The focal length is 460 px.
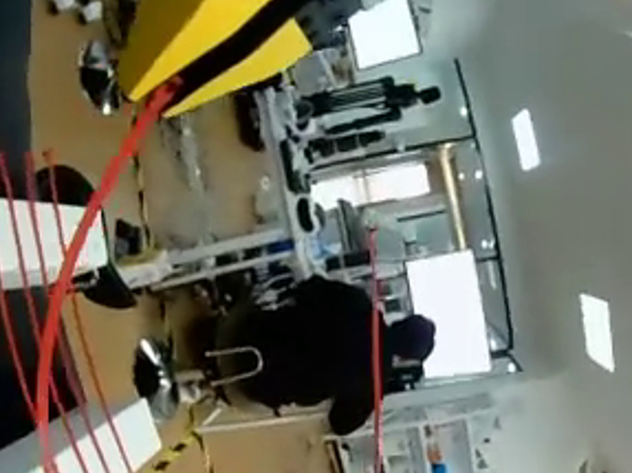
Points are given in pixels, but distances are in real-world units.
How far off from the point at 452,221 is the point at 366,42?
11.359ft

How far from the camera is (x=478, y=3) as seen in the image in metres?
4.151

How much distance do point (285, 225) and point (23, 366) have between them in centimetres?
153.0

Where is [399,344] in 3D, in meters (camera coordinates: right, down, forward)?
(0.324, 0.418, 1.750)

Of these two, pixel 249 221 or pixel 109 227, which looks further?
pixel 249 221

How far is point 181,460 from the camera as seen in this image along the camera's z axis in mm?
1889

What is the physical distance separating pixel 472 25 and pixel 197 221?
3877mm

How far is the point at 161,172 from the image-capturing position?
2.397m

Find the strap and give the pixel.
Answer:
[51,333]

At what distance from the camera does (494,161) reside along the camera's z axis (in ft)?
16.817

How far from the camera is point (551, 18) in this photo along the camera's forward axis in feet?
9.856

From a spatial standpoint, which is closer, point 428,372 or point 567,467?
point 428,372

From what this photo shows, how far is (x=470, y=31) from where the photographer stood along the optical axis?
482.6 cm

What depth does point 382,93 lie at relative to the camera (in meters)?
3.910

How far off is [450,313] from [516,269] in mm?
3355

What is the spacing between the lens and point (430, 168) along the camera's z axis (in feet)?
17.873

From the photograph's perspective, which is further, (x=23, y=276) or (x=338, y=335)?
(x=338, y=335)

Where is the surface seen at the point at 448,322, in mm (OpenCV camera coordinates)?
(633, 407, 2137)
